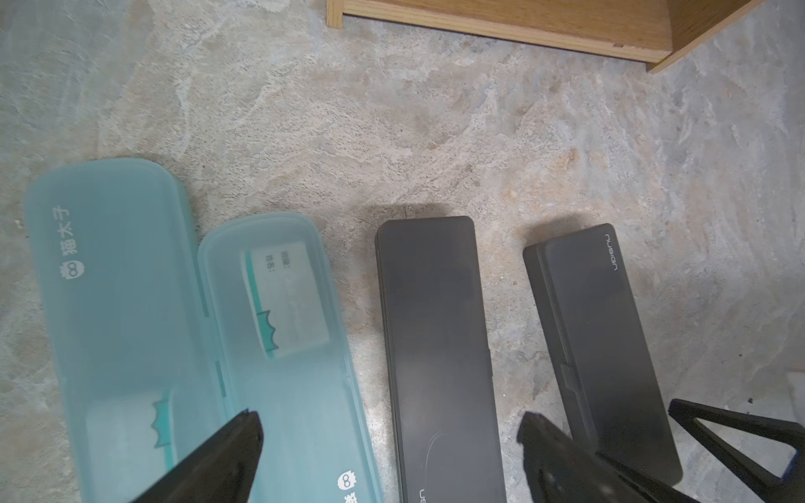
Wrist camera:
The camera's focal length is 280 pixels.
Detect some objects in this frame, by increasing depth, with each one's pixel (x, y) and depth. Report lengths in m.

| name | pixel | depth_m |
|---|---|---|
| teal plastic case | [159, 338] | 0.158 |
| black case | [447, 440] | 0.179 |
| black case | [614, 407] | 0.205 |

